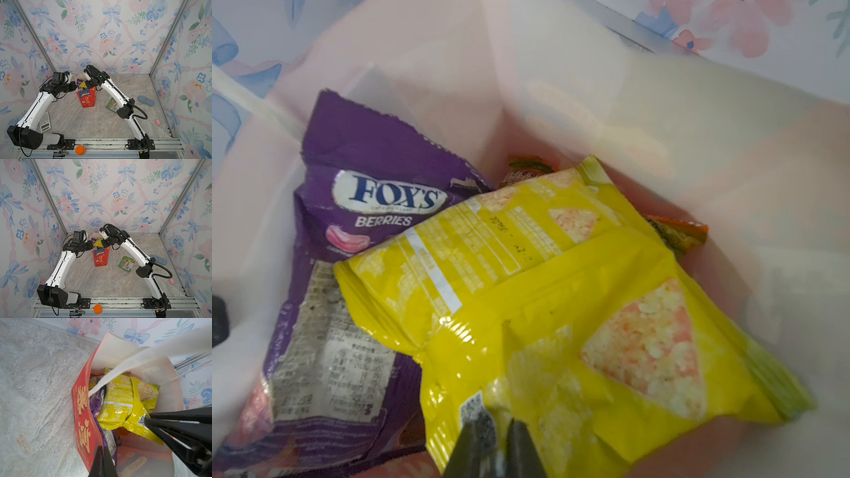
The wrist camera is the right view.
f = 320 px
[request] What is the remaining forward travel for the fingers to reach the yellow packet at column 555, row 326? In centimeters, please. Return JSON.
[reply] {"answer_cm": 2.3}
[request] Sideways distance, fingertips to the yellow packet at column 555, row 326? In centimeters, please. Return JSON. Use signs: + is right.
[reply] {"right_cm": 2.2}
[request] Teleop check: in the wrist view, should I jog up or down to line up with the yellow packet at column 555, row 326, and how far? In centimeters, please. Return JSON. Positive means up.
[reply] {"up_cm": 2.1}
